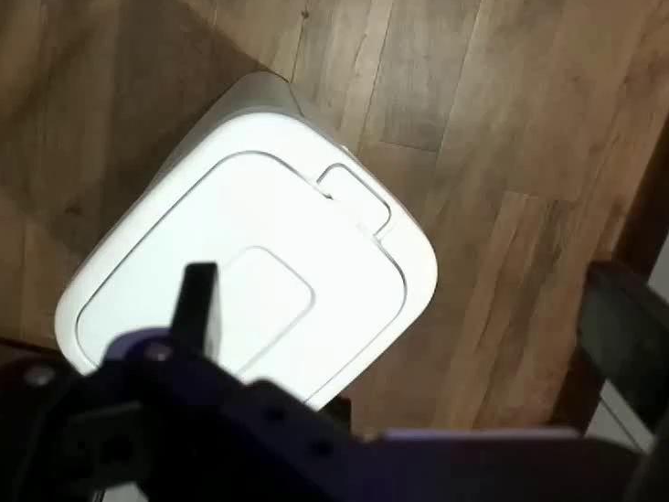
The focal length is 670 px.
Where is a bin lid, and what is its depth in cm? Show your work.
Pixel: (309, 275)
Edge pixels: (129, 251), (405, 295)
Apparent size = sqrt((405 - 129)^2 + (295 - 251)^2) = 279 px
Physical size ≈ 29.8 cm
Distance from the camera = focal length * physical size / apparent size = 670 * 29.8 / 279 = 71.6 cm
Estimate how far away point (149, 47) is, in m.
1.19
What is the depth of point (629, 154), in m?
1.27
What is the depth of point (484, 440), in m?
0.10
